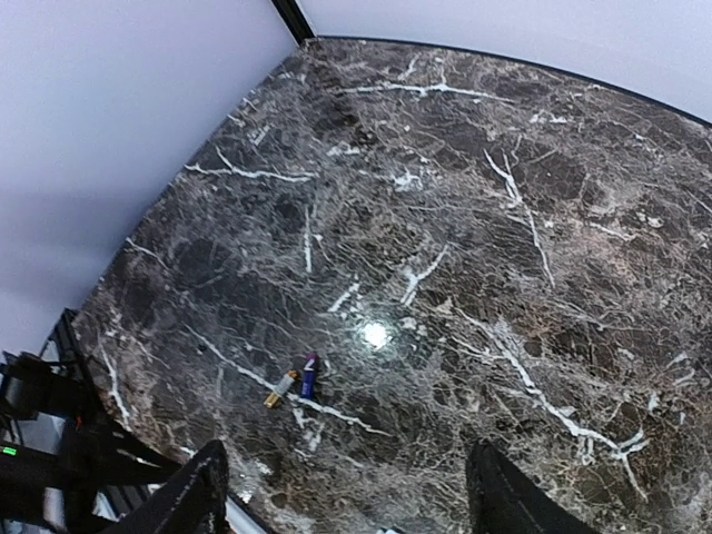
Please tell me the depth of the point at (439, 515) as seen from the camera.
[A] 24.7 centimeters
[B] 84.9 centimeters
[C] 45.8 centimeters
[D] 157.5 centimeters

A

Please report the distance between the lens and the point at (631, 151).
[A] 15.3 centimeters
[B] 7.6 centimeters
[C] 31.0 centimeters

C

Which object, the point at (374, 184) or the point at (375, 50), has more distance to the camera?
[A] the point at (374, 184)
[B] the point at (375, 50)

B

What distance separates the point at (275, 147) from the camera?
[A] 14.4 centimeters
[B] 27.4 centimeters
[C] 7.5 centimeters
[D] 52.2 centimeters

D

what depth is the point at (94, 101) at
[A] 110.5 centimeters
[B] 73.0 centimeters
[C] 48.2 centimeters

C

Looking at this photo, what's the depth of the point at (660, 107)?
[A] 31.5 centimeters
[B] 190.4 centimeters
[C] 104.5 centimeters
[D] 57.4 centimeters

A

I want to know how far the point at (275, 147) is from the point at (660, 107).
[A] 75.3 centimeters
[B] 160.7 centimeters
[C] 110.0 centimeters
[D] 51.6 centimeters

D

Find the distance between the point at (375, 50) and the point at (439, 515).
[A] 62.3 centimeters
[B] 91.9 centimeters

A

